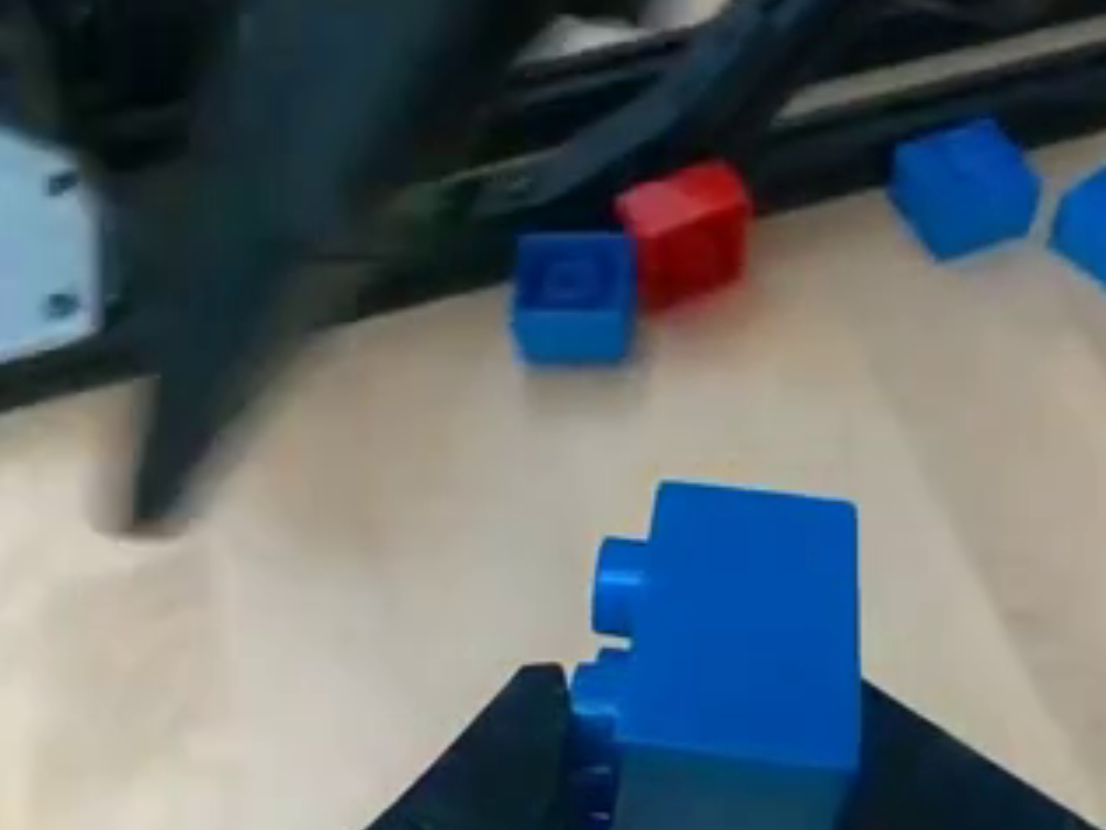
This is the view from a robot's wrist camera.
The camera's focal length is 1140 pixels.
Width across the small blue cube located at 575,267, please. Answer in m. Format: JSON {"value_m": 0.034}
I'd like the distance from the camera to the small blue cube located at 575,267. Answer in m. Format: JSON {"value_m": 0.311}
